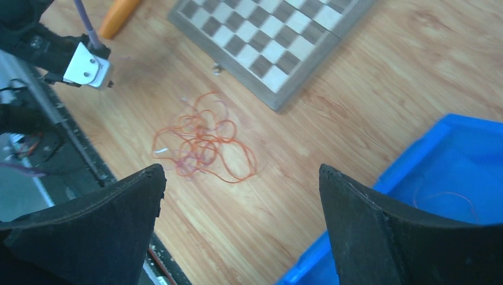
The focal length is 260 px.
| side offset from the jaws to the blue bin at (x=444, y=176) | Right 10.4 inches. |
| end effector to the blue bin axial | 3.8 inches. |
